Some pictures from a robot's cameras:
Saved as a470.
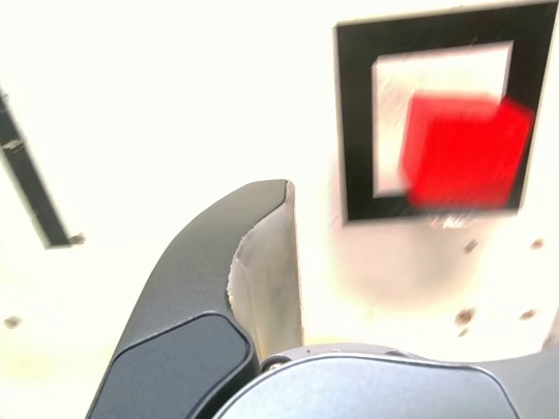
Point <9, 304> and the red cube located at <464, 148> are 30.9 cm apart.
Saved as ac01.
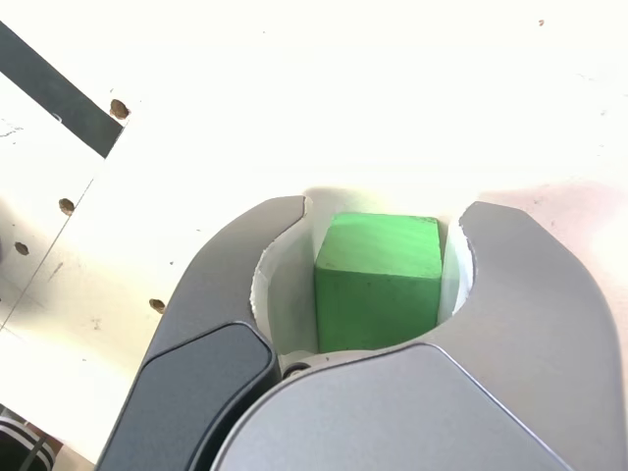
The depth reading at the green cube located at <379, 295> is 11.4 cm.
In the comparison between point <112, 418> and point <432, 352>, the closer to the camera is point <432, 352>.
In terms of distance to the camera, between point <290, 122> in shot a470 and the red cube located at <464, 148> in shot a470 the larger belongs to point <290, 122> in shot a470.
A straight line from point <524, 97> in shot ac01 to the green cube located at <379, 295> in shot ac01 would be 7.8 cm long.
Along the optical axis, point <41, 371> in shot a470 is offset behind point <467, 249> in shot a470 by 8.6 cm.
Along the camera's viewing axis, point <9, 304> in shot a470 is 28.8 cm out.
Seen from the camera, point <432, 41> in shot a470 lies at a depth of 18.4 cm.
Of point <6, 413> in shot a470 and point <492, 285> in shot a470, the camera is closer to point <492, 285> in shot a470.
